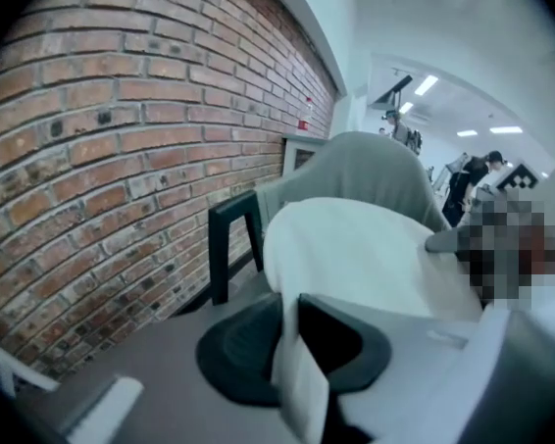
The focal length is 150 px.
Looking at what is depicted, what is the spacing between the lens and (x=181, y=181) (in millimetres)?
408

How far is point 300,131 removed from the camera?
0.78 m

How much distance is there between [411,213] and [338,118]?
1817mm

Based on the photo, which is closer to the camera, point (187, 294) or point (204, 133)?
point (204, 133)

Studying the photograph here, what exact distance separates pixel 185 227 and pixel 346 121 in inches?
79.07

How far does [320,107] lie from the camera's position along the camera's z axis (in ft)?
3.64

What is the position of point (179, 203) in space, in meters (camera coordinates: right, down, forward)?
(-0.311, -0.060, 0.427)

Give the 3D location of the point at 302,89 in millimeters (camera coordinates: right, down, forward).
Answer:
(152, -864, 767)

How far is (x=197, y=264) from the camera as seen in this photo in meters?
0.57

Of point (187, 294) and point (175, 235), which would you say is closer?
point (175, 235)

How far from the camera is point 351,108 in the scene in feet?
4.75

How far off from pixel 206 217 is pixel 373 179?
57.3 centimetres

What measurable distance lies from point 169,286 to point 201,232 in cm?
24.4

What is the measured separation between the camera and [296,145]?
0.79 metres

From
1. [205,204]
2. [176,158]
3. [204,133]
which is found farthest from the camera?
[205,204]

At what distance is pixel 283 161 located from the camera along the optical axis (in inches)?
35.18

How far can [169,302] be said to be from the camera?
0.48 m
